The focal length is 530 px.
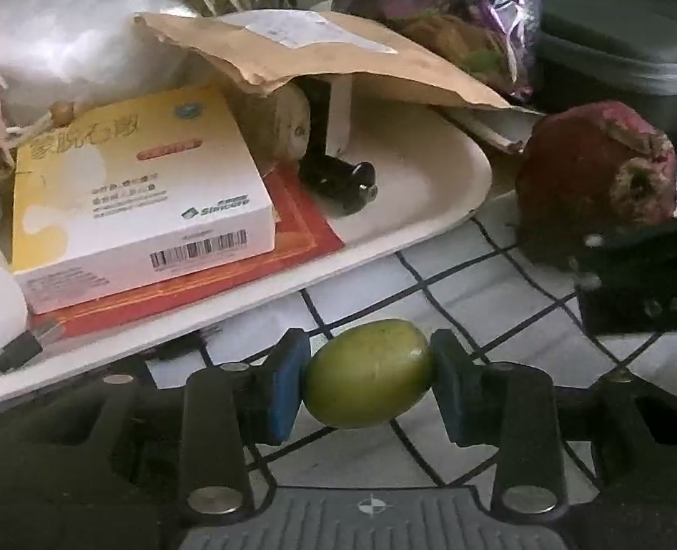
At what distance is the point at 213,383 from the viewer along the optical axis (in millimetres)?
97

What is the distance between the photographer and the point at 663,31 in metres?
0.269

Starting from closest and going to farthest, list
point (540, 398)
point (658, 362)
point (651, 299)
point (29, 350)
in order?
point (540, 398), point (651, 299), point (29, 350), point (658, 362)

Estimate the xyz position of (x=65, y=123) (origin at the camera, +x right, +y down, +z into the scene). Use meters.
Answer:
(-0.134, -0.070, 0.227)

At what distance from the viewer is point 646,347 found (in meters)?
0.199

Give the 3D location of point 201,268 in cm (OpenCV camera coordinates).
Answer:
(-5.6, -0.2, 21.2)

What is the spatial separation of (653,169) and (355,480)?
0.542 ft

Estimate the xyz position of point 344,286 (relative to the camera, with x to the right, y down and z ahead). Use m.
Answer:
(0.003, 0.005, 0.221)

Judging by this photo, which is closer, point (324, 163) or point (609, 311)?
point (609, 311)

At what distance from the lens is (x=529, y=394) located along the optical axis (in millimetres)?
90

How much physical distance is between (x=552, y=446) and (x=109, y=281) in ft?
0.571

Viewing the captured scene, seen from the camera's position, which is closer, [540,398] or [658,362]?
[540,398]

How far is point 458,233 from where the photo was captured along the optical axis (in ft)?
0.804

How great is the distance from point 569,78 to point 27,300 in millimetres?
306

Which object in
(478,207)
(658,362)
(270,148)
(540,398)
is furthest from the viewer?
(270,148)

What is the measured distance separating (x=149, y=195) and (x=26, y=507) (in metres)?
0.164

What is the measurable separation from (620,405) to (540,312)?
140 millimetres

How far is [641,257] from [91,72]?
0.252m

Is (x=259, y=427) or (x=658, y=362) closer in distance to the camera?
(x=259, y=427)

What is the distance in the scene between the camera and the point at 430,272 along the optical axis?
228mm

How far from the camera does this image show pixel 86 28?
23.0 centimetres

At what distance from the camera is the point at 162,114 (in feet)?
0.776

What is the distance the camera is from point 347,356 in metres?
0.130
